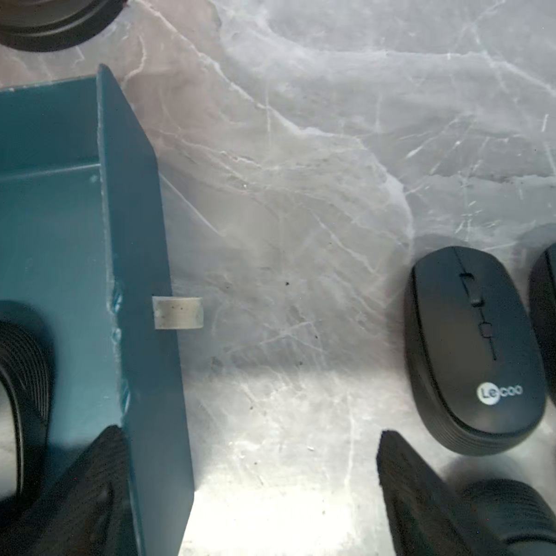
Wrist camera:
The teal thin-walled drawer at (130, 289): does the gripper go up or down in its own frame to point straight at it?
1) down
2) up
2) up
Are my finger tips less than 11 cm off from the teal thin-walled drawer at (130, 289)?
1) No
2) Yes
2) Yes
